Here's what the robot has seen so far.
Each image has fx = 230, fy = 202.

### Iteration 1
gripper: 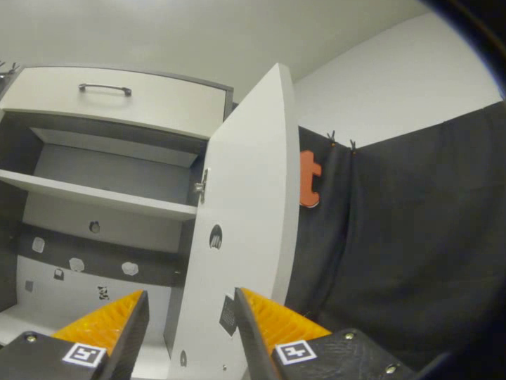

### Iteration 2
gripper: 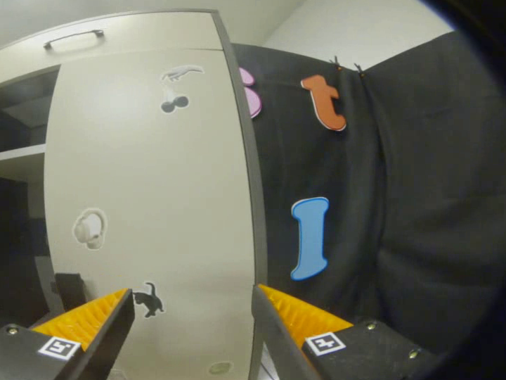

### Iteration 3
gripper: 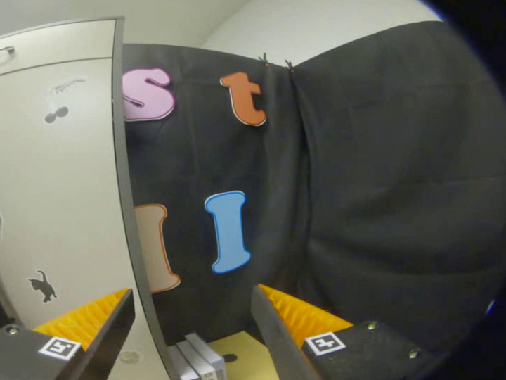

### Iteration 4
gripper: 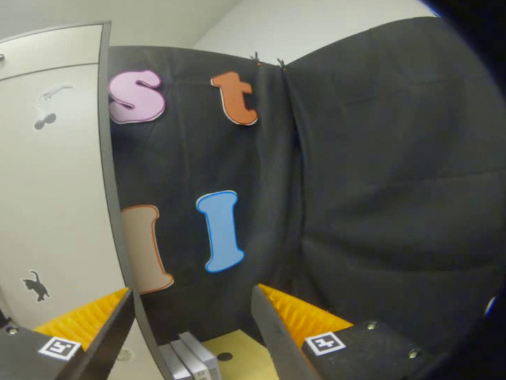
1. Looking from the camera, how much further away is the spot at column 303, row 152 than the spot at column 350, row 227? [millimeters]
145
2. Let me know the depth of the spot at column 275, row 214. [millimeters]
780
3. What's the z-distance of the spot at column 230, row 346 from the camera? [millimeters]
631
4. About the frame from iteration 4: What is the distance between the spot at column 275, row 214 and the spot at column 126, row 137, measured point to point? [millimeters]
553
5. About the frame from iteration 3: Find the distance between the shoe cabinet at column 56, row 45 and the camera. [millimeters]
187
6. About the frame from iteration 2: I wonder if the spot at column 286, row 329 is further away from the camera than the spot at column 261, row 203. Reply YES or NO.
NO
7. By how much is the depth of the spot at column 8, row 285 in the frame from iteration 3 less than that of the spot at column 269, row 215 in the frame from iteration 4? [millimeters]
646
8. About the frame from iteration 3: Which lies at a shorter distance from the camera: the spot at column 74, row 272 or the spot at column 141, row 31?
spot at column 74, row 272
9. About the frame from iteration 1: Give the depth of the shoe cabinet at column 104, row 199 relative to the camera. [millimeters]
331
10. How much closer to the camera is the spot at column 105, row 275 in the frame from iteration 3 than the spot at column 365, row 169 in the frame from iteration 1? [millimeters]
760
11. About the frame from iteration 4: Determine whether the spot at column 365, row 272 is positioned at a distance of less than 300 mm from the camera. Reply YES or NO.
NO
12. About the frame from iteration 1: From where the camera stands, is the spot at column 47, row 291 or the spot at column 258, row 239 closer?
spot at column 258, row 239
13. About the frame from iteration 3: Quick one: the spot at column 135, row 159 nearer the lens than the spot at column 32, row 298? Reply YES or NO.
NO
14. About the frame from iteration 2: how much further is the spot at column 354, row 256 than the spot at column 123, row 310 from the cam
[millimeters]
618
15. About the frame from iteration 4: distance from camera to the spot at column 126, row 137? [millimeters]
550
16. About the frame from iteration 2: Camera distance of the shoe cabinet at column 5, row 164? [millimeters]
201
